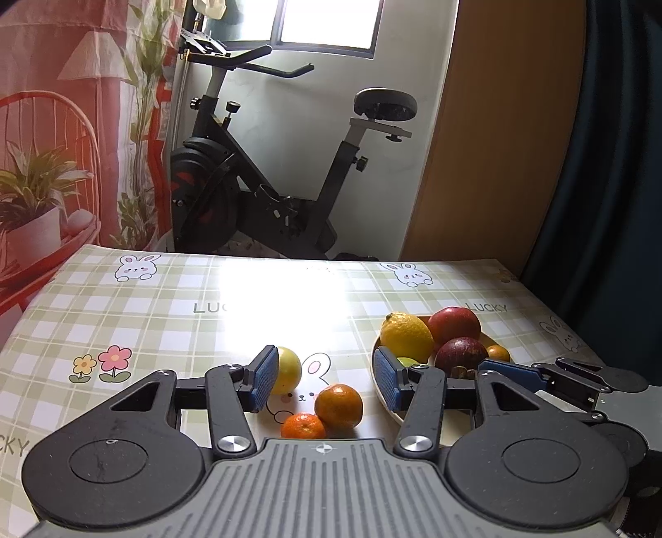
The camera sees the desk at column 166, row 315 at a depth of 13.6 inches.
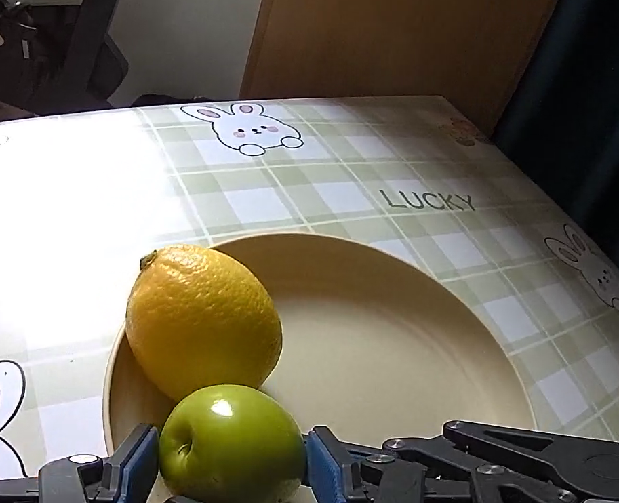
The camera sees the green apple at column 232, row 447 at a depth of 5.2 inches.
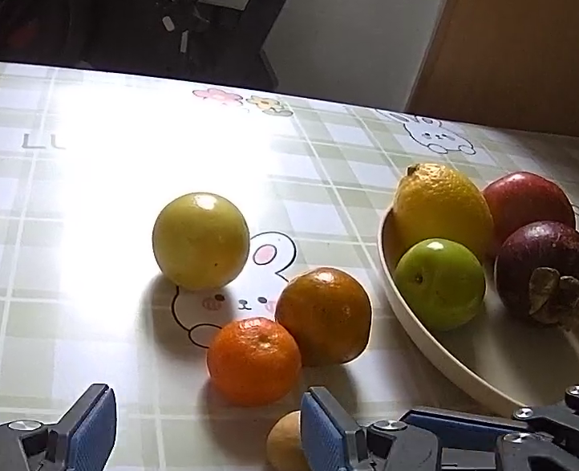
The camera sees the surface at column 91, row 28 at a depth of 44.1 inches.
